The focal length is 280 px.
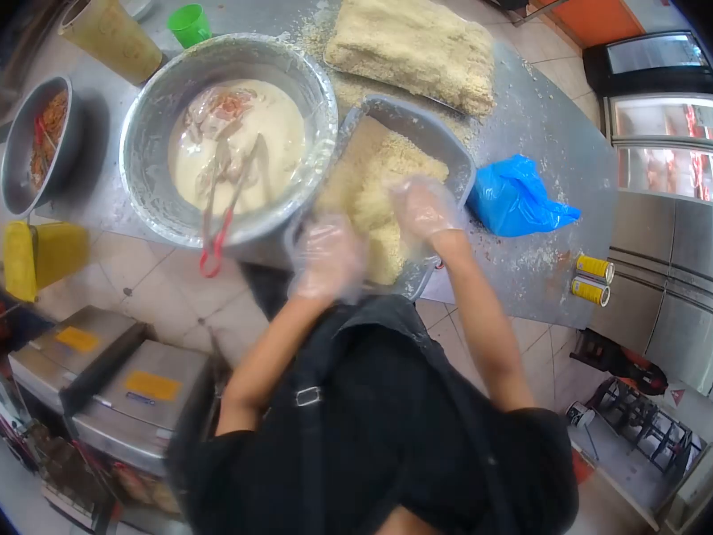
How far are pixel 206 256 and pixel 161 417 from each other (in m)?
0.862

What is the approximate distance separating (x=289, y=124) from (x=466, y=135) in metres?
0.401

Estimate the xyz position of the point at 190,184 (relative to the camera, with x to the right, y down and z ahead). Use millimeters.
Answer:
(-331, -170, 461)

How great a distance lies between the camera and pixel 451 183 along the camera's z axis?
0.508 meters

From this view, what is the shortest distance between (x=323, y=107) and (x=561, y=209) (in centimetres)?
54.2

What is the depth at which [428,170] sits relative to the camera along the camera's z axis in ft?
1.717

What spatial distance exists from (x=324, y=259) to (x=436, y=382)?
21.1 cm

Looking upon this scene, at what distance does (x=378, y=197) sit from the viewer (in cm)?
46.7

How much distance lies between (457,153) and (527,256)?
1.302 feet

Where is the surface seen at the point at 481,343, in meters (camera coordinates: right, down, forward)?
(0.177, 0.106, 0.348)

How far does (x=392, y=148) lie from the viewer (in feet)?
1.706

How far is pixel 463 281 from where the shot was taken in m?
0.346

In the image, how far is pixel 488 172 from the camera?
54.3 cm

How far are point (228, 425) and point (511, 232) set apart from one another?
2.095ft

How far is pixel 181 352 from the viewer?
1.165 metres

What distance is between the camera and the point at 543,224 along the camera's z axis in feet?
1.570

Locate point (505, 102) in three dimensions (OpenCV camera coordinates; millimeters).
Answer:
(405, -456, 567)

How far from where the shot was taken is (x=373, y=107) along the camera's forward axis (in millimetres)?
425
